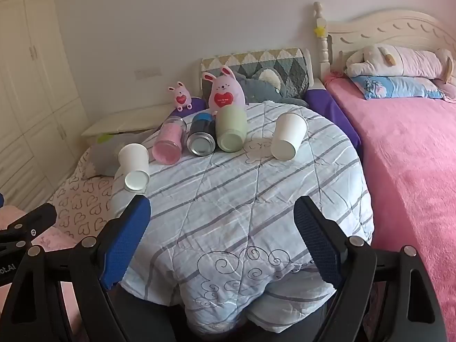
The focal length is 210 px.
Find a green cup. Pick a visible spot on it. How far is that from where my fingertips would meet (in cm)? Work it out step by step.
Where the fingertips would meet: at (222, 201), depth ≈ 12.9 cm
Green cup: at (231, 126), depth ≈ 46.6 cm
Ahead = object depth - fingertip depth = 46.6 - 12.9 = 33.7 cm
Right of the fingertips ≈ 2.3 cm
Down from the fingertips ≈ -7.2 cm
Straight-line distance = √(ahead² + right² + down²) = √(33.7² + 2.3² + (-7.2)²) = 34.5 cm
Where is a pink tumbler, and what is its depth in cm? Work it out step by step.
Location: (166, 151)
Opposite edges: (156, 137), (182, 142)
Apparent size = √((182 - 156)² + (142 - 137)²) = 26 px
Physical size ≈ 5.9 cm
Distance from the camera = focal length × physical size / apparent size = 210 × 5.9 / 26 = 47.7 cm
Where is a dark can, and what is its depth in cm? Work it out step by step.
Location: (200, 141)
Opposite edges: (188, 134), (215, 134)
Apparent size = 215 - 188 = 27 px
Physical size ≈ 6.0 cm
Distance from the camera = focal length × physical size / apparent size = 210 × 6.0 / 27 = 46.7 cm
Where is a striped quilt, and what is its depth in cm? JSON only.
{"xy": [222, 249], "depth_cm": 27.1}
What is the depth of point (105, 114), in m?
1.937
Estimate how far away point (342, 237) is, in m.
0.072
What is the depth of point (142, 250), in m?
0.302
